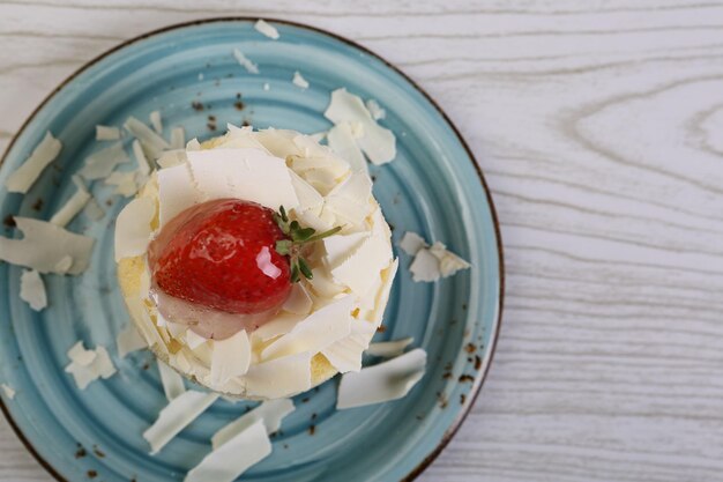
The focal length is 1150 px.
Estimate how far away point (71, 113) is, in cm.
38.3
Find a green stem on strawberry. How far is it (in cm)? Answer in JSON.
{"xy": [297, 243], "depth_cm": 32.1}
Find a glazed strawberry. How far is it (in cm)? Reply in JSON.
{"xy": [223, 258], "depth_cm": 31.5}
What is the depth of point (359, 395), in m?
0.393
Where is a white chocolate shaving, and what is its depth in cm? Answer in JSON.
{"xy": [314, 331], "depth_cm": 33.1}
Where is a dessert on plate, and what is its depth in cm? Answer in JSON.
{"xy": [256, 262], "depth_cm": 31.3}
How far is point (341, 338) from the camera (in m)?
0.334
